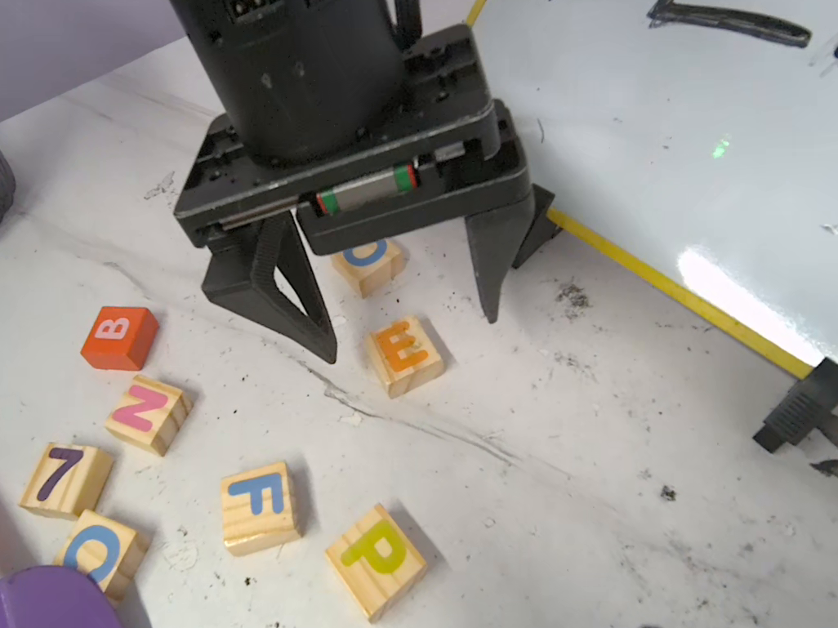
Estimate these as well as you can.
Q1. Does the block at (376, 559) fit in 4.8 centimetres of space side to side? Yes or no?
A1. Yes.

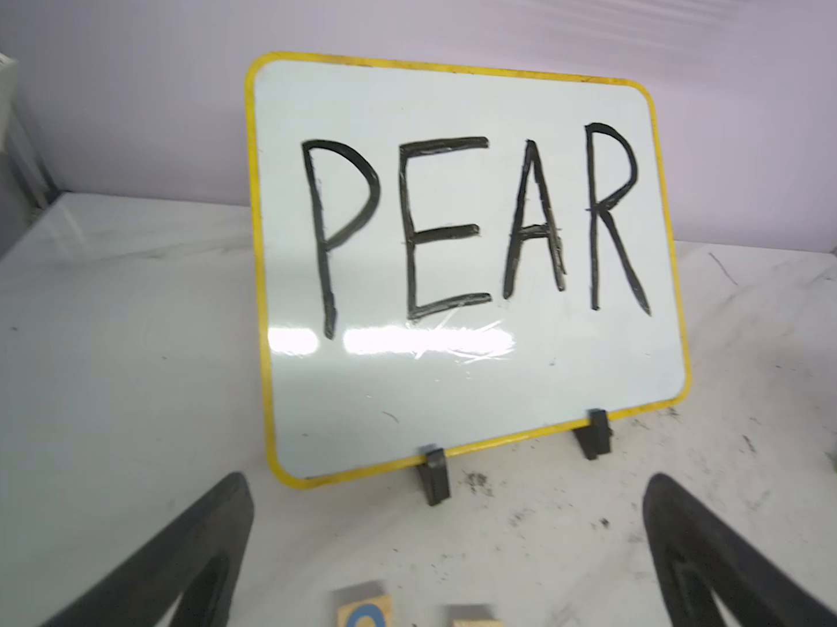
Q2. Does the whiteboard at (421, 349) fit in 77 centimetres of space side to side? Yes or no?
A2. Yes.

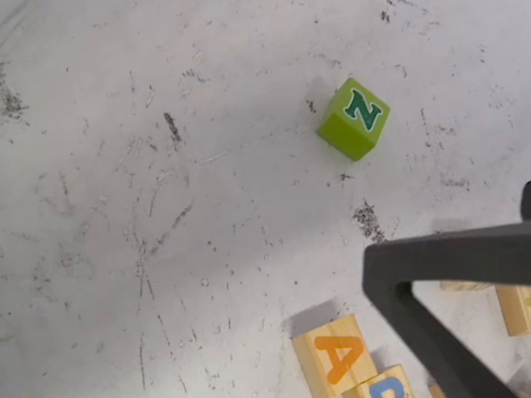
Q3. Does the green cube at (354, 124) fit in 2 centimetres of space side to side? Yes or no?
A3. No.

